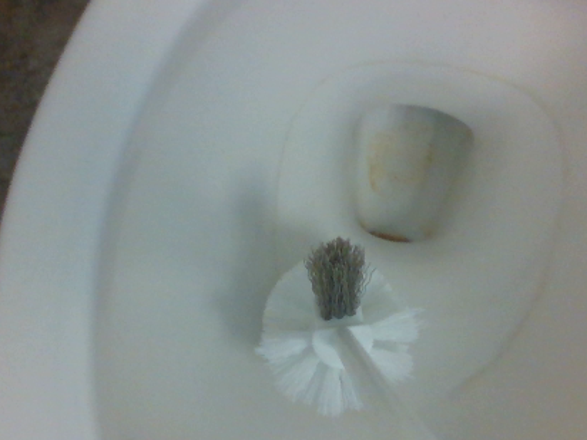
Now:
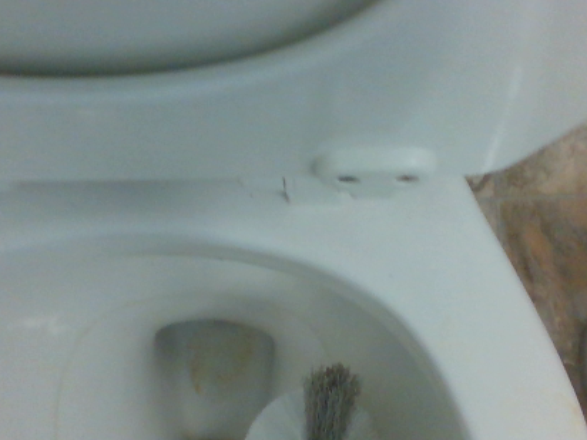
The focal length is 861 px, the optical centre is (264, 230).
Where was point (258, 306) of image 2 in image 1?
[488, 90]
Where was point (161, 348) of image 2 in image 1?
[353, 135]
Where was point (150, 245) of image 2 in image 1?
out of view
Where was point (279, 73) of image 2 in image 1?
out of view
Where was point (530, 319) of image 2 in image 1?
out of view
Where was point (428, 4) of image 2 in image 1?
out of view
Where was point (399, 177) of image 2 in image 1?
out of view
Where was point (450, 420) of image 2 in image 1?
out of view
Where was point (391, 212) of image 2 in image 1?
out of view
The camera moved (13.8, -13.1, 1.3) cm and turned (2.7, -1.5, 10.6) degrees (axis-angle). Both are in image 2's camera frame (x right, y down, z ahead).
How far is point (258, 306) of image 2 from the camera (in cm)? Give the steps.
Same point in image 1: (488, 90)
Lens distortion: small
Without the rotation = (488, 90) rotated by (-2.7, 1.5, -10.6) degrees = (484, 90)
Disparity in x = 484 - 258 = 226 px
Pixels from centre = 484 - 264 = 220 px
Depth = (focal length * move right - pixels from centre * move ahead) / disparity = (861 * 13.8 - 220 * 1.3) / 226 = (11881.8 - 286) / 226 = 11595.8 / 226 = 51.3 cm
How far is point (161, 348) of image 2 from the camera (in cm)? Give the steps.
Same point in image 1: (353, 135)
Lens distortion: small
Without the rotation = (353, 135) rotated by (-2.7, 1.5, -10.6) degrees = (360, 159)
Disparity in x = 360 - 161 = 199 px
Pixels from centre = 360 - 264 = 96 px
Depth = (focal length * move right - pixels from centre * move ahead) / disparity = (861 * 13.8 - 96 * 1.3) / 199 = (11881.8 - 124.8) / 199 = 11757 / 199 = 59.1 cm
